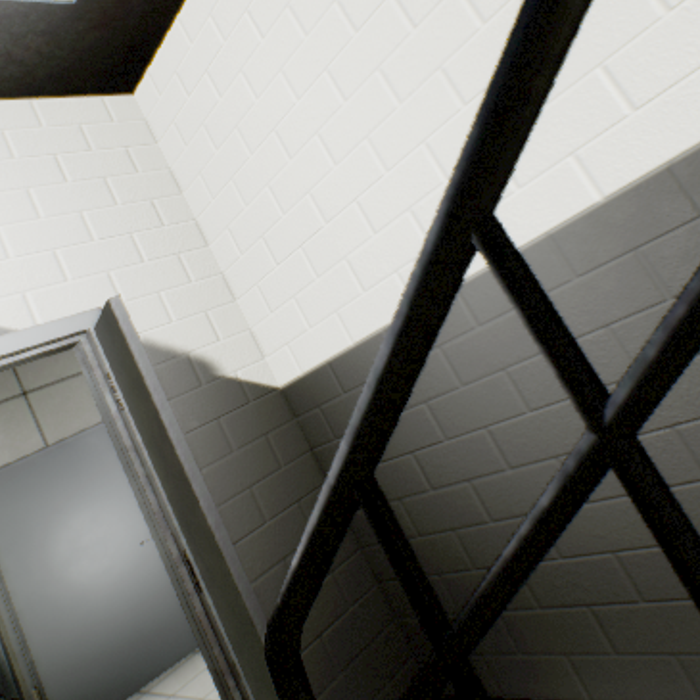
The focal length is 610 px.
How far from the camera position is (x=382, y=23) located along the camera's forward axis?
2108mm

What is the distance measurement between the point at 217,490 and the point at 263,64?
188 cm

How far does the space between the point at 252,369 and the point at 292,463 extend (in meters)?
0.49

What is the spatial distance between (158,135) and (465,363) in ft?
6.81

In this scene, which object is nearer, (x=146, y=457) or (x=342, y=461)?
(x=342, y=461)

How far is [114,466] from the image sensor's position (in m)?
5.43

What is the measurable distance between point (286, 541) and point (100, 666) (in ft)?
10.3

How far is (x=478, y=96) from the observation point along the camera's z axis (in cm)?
199

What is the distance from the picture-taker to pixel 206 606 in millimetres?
2562

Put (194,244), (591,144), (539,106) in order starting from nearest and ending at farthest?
(539,106), (591,144), (194,244)

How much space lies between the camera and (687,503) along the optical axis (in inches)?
81.0

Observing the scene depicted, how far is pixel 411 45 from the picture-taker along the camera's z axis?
2.07 m

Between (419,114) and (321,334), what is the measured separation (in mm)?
1105

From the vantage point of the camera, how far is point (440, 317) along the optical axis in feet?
1.95

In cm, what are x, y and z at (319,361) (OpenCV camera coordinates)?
(-16, 4, 290)

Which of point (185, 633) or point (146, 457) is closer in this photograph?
point (146, 457)

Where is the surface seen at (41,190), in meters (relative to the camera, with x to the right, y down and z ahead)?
(-1.46, -0.75, 2.66)

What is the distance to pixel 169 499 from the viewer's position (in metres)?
2.54

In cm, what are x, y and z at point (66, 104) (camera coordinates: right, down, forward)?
(-149, -128, 290)

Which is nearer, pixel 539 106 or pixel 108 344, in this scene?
pixel 539 106

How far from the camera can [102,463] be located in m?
5.39

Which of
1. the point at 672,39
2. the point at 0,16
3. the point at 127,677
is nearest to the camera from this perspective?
the point at 672,39

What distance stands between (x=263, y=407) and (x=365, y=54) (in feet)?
5.57
